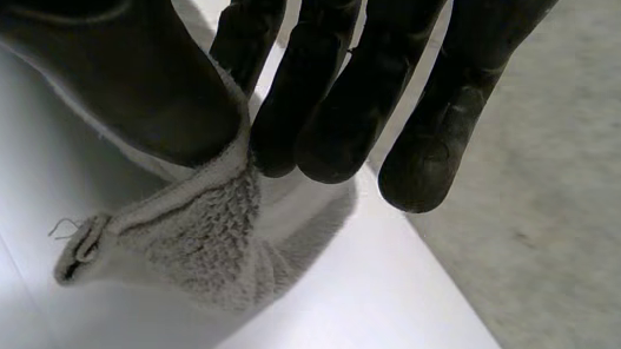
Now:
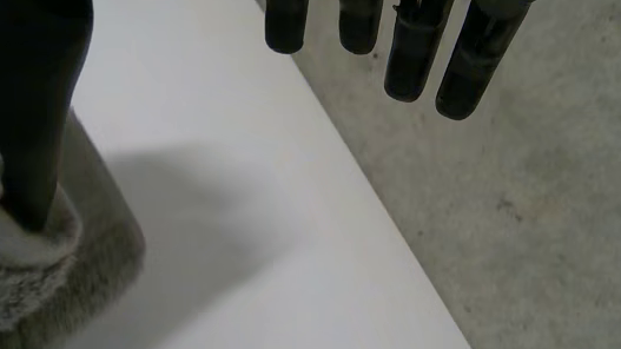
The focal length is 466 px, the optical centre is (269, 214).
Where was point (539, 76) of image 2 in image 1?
[535, 139]
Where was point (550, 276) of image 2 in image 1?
[562, 291]
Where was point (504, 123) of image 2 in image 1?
[513, 174]
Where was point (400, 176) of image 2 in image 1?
[435, 218]
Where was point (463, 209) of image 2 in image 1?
[488, 241]
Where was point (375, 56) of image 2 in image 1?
hidden
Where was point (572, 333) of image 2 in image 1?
[585, 336]
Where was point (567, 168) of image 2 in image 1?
[565, 206]
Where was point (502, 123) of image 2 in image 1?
[511, 174]
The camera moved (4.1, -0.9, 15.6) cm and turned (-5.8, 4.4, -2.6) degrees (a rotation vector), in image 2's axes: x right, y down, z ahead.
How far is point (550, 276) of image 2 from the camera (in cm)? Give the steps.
In image 1: (562, 291)
Lens distortion: small
With the camera's turn undone = (562, 291) rotated by (5.8, -4.4, 2.6) degrees = (509, 253)
Disparity in x = 509 - 550 = -41 px
Pixels from centre = 509 - 269 = 240 px
Depth = (focal length * move right - pixels from centre * move ahead) / disparity = (466 * 4.1 - 240 * 15.6) / (-41) = (1910.6 - 3744) / (-41) = -1833.4 / (-41) = 44.7 cm
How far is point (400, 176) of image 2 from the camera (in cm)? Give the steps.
In image 1: (435, 218)
Lens distortion: small
With the camera's turn undone = (435, 218) rotated by (5.8, -4.4, 2.6) degrees = (397, 178)
Disparity in x = 397 - 400 = -3 px, too small to triangulate
Estimated depth ≈ 50.4 cm
